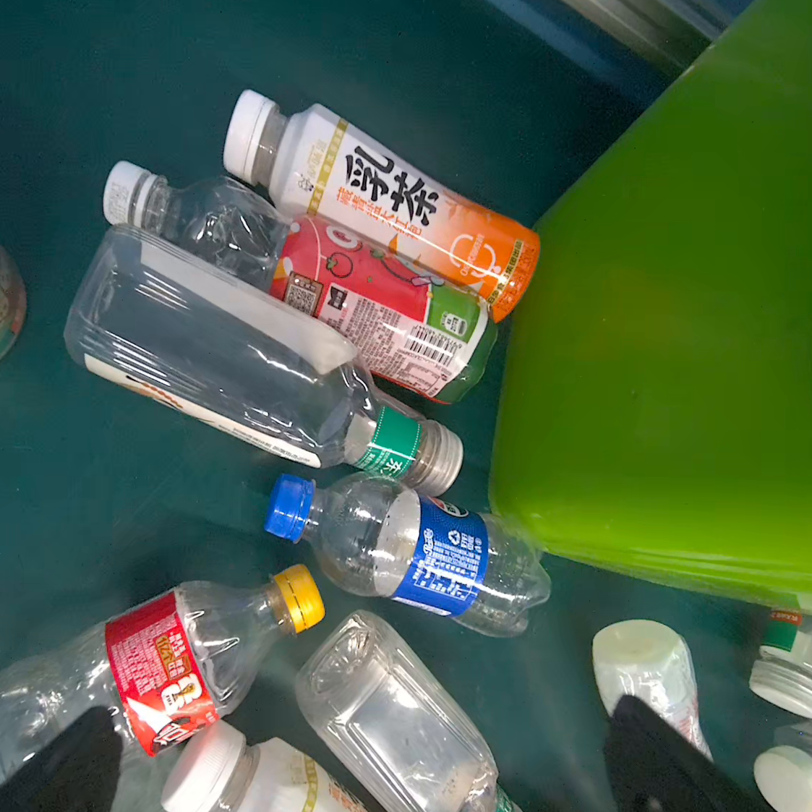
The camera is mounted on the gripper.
Question: Once the photo is flipped top to bottom, which side of the frame holds the white-capped bottle @ column 235, row 788, right or left?
Answer: left

Question: If objects in the photo were listed from top to bottom, which of the white-capped bottle @ column 235, row 788 or the blue-capped bottle @ column 399, row 544 would come later?
Answer: the white-capped bottle

Question: If someone named the wrong side of the white-capped bottle @ column 235, row 788 for the blue-capped bottle @ column 399, row 544 from the camera's view, which side would the error say: right or left?
Answer: left

